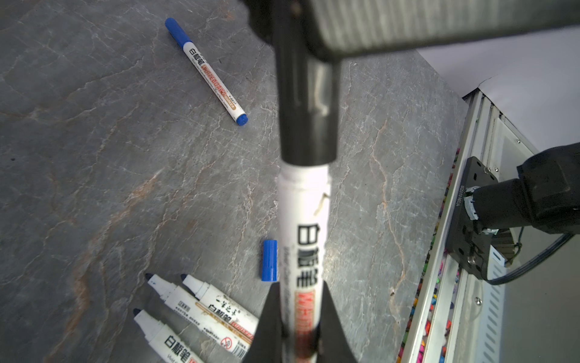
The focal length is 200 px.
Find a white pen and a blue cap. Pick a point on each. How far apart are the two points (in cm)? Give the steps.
White pen: at (228, 101), depth ≈ 22.2 cm
Blue cap: at (270, 243), depth ≈ 19.4 cm
Gap across the image ≈ 14.5 cm
Depth gap = 22.2 − 19.4 = 2.8 cm
Distance = √(gap across the image² + depth gap²) = √(14.5² + 2.8²) = 14.8 cm
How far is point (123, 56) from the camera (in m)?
0.208
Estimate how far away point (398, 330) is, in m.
0.225
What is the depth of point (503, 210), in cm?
28.0
